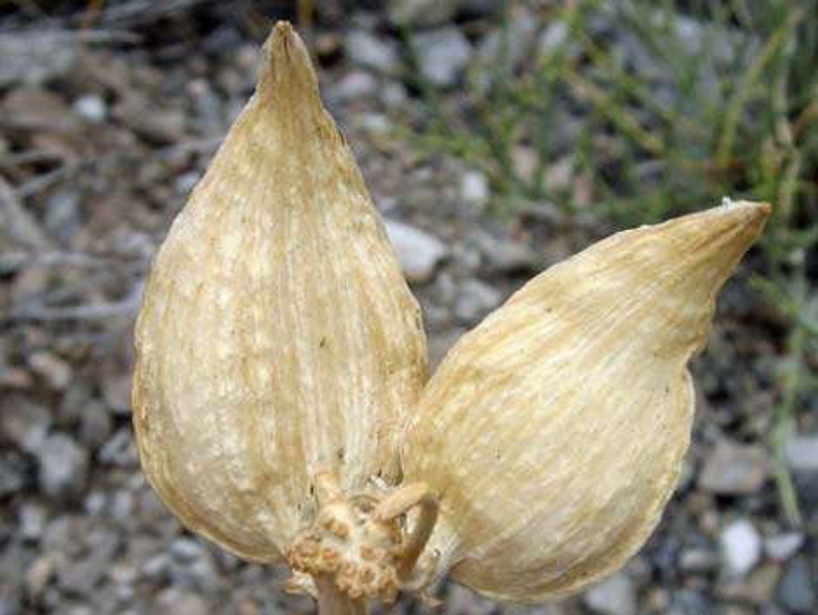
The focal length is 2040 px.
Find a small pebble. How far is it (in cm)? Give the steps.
Pixel: (740, 547)
Edges: (738, 575), (740, 520)
Apparent span = sqrt((740 - 738)**2 + (575 - 520)**2) = 55 px
True span ~ 1.6 cm
Depth = focal length * true span / apparent span = 2040 * 1.6 / 55 = 59.3 cm
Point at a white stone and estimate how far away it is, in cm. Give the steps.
Pixel: (415, 250)
Edges: (390, 220), (434, 272)
Apparent span = sqrt((434 - 390)**2 + (272 - 220)**2) = 68 px
True span ~ 2.1 cm
Depth = focal length * true span / apparent span = 2040 * 2.1 / 68 = 63.0 cm
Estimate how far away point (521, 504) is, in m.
0.407
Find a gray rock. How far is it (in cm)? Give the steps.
Pixel: (735, 469)
Edges: (698, 479), (768, 460)
Apparent span = sqrt((768 - 698)**2 + (479 - 460)**2) = 73 px
True span ~ 2.2 cm
Depth = focal length * true span / apparent span = 2040 * 2.2 / 73 = 61.5 cm
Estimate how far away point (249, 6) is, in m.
0.700
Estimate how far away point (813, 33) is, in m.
0.670
